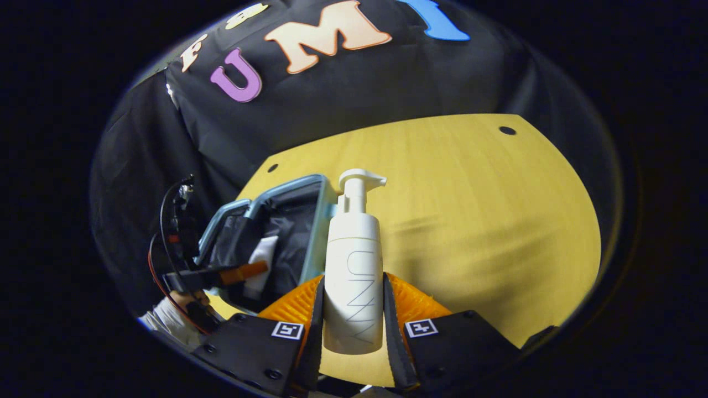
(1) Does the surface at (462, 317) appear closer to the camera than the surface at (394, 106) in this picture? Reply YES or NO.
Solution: YES
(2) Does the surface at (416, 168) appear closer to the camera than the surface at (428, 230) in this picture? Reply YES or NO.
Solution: NO
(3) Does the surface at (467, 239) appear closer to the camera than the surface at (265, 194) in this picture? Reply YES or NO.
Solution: YES
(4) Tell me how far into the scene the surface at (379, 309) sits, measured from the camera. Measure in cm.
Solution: approx. 10.1cm
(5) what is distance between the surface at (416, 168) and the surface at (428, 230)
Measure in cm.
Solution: approx. 18.2cm
